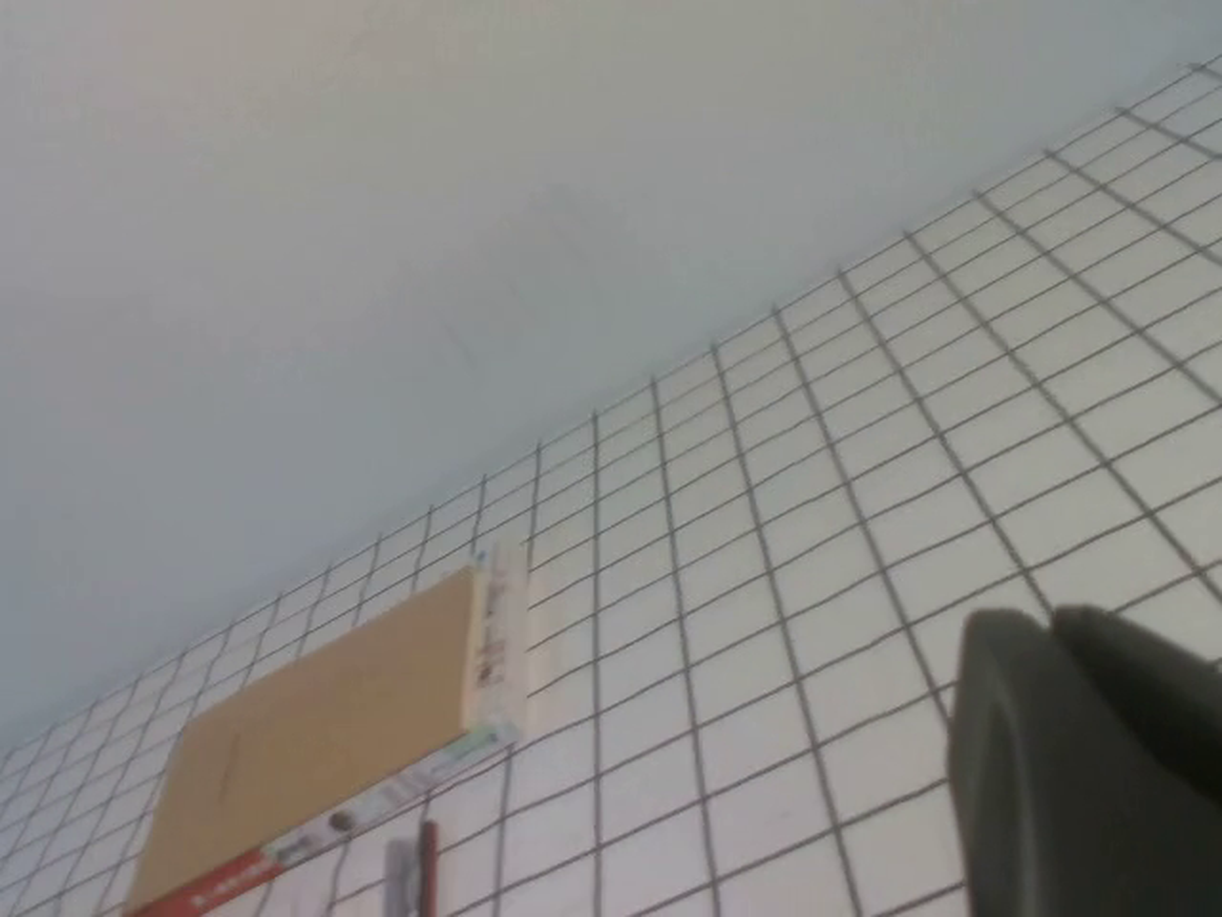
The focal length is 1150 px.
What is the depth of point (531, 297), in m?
0.755
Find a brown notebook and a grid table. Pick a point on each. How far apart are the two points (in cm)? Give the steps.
Brown notebook: pixel (316, 747), depth ≈ 59.4 cm
Grid table: pixel (860, 575), depth ≈ 48.4 cm
Offset in the image plane ≈ 27.2 cm
Depth offset = 59.4 - 48.4 = 11.0 cm
Total distance = √(offset in the image plane² + depth offset²) = √(27.2² + 11.0²) = 29.3 cm
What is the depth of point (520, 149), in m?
0.702
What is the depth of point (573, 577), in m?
0.630
